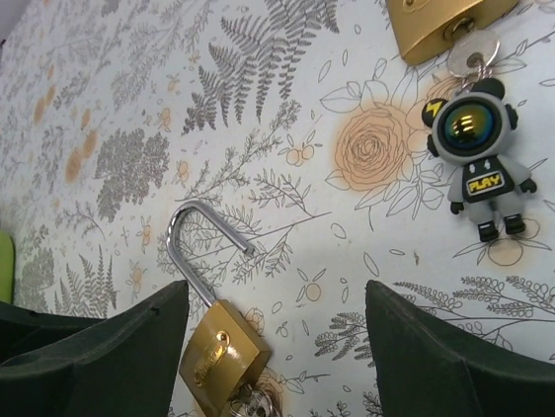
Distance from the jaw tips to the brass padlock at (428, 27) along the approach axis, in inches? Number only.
3.5
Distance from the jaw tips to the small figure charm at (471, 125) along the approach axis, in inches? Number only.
1.6
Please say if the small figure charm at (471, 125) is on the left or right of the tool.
right
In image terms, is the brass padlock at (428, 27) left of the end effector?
No
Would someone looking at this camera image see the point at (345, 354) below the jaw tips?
Yes
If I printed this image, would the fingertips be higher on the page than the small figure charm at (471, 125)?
No
